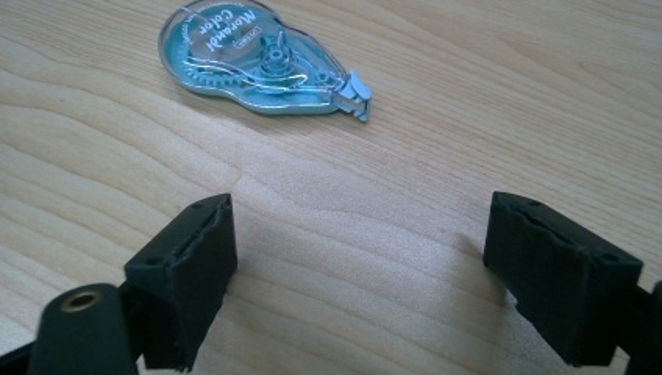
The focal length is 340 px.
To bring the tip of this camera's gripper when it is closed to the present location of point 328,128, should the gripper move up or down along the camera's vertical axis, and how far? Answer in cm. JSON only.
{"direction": "up", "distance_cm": 2.9}

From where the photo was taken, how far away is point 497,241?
8.5cm

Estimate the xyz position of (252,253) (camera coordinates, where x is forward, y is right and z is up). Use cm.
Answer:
(10.6, -2.4, -2.1)

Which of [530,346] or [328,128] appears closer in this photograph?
[530,346]

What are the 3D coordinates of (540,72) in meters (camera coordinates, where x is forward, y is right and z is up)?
(0.147, 0.092, 0.050)

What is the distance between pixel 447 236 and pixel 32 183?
143 millimetres

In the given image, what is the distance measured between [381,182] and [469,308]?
0.048 metres

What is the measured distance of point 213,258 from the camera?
0.075m

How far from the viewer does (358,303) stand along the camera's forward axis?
9.9 centimetres

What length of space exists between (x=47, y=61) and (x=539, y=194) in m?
0.208

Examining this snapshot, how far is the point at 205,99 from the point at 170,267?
0.317 feet

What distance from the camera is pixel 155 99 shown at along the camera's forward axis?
0.450ft

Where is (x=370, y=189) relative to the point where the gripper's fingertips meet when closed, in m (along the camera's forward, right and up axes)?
(0.005, 0.005, 0.006)

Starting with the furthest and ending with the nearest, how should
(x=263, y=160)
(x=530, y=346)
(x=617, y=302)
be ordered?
(x=263, y=160) → (x=530, y=346) → (x=617, y=302)

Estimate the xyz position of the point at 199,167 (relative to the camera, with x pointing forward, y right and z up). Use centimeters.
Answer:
(12.1, -4.7, 0.7)

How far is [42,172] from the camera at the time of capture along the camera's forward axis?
0.120 m

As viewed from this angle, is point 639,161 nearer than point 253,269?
No

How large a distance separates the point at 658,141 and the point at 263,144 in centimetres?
15.0

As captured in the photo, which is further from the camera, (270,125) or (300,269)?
(270,125)

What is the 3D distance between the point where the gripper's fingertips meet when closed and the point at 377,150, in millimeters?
25

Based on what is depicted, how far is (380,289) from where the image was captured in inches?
3.99

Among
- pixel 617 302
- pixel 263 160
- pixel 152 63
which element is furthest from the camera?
pixel 152 63

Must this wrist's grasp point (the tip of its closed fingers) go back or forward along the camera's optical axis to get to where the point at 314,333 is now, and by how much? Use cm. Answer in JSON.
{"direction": "back", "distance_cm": 1.7}

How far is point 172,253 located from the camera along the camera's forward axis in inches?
2.39

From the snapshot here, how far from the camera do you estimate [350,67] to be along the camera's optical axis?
147 millimetres

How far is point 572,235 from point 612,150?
0.088m

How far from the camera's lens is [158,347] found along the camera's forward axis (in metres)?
0.061
